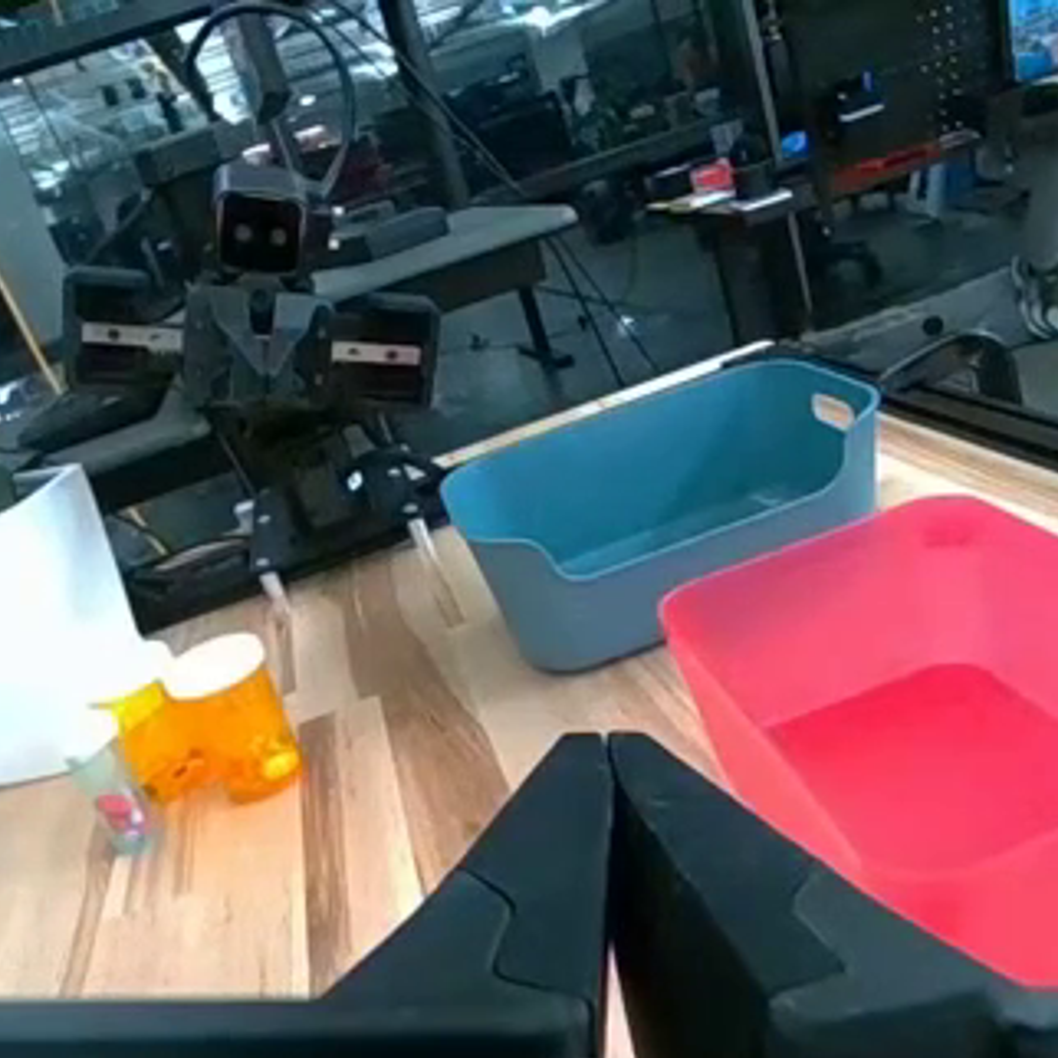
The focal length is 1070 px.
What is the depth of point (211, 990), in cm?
37.5
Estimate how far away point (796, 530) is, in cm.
48.5
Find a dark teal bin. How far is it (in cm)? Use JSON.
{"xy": [701, 474], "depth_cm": 61.4}
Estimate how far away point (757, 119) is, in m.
2.672
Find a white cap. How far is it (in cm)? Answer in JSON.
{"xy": [225, 658], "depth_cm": 50.1}
